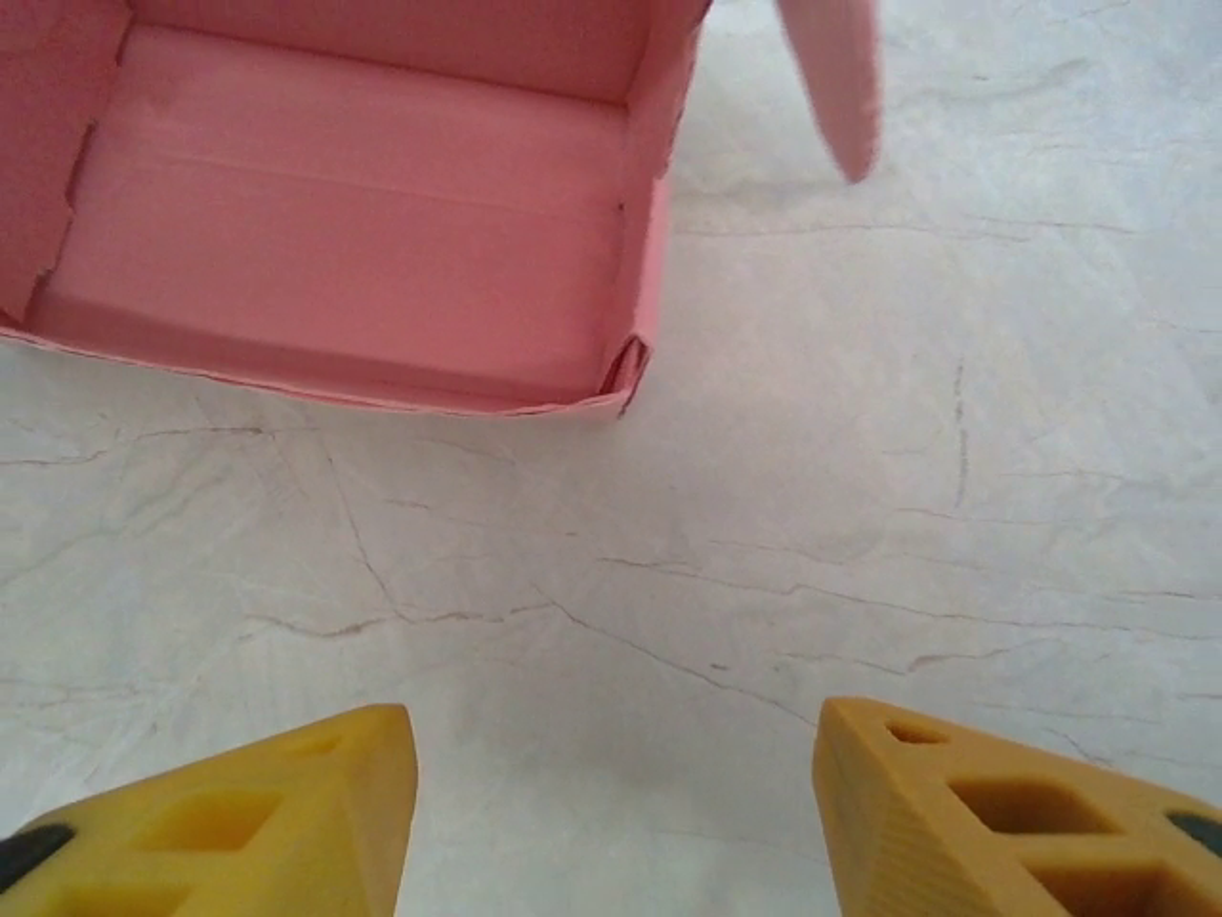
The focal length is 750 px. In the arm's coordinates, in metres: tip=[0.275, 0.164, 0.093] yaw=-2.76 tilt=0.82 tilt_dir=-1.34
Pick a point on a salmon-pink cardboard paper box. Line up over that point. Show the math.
Salmon-pink cardboard paper box: pixel (350, 201)
Where the gripper would land: (555, 739)
Error right in the image ≈ -0.058 m
Error up in the image ≈ 0.137 m
Image right, in the arm's axes = (cos(yaw), sin(yaw)) = (cos(-2.76), sin(-2.76)) = (-0.928, -0.372)
Image up, in the arm's axes = (-sin(yaw), cos(yaw)) = (0.372, -0.928)
Move = error right * image right + error up * image up = -0.058 * (-0.928, -0.372) + 0.137 * (0.372, -0.928) = (0.105, -0.106) m
Target = tip + move = (0.275, 0.164) + (0.105, -0.106) = (0.380, 0.058) m
Length of the move = sqrt(0.105^2 + (-0.106)^2) = 0.149 m
Lined up before the move (within 0.02 m)? 0.149 >= 0.02, so no
